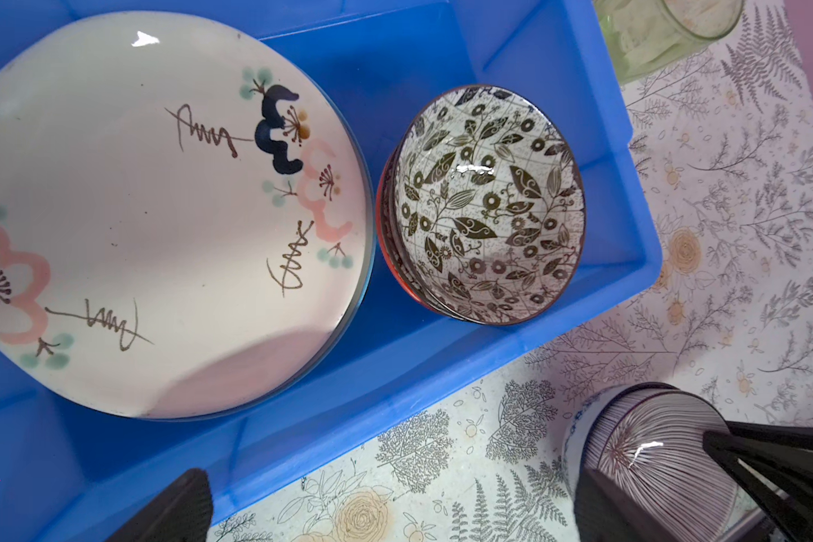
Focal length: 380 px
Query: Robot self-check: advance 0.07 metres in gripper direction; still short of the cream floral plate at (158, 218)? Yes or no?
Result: yes
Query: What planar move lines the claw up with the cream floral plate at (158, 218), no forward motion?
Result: 0.130 metres to the left and 0.019 metres up
